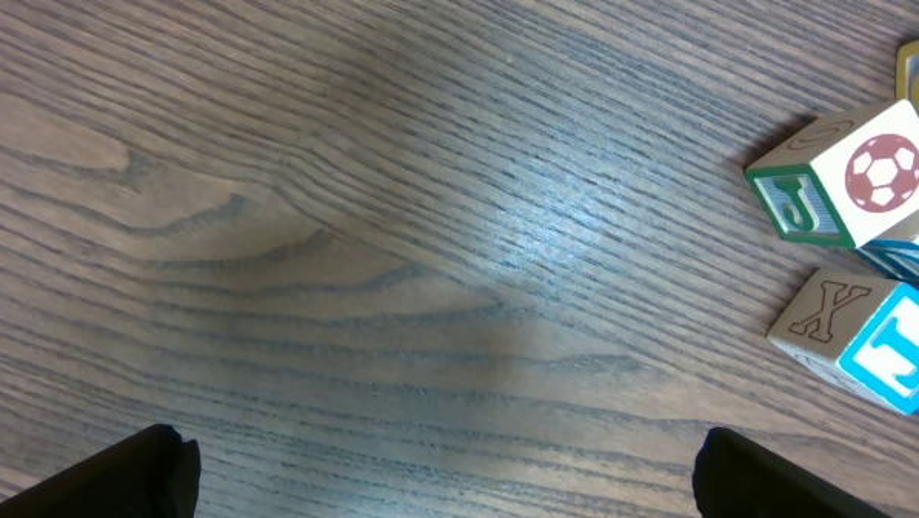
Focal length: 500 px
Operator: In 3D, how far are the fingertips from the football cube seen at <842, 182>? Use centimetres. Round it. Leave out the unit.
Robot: 14
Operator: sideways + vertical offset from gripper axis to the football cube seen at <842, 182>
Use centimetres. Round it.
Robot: right by 12, up by 4
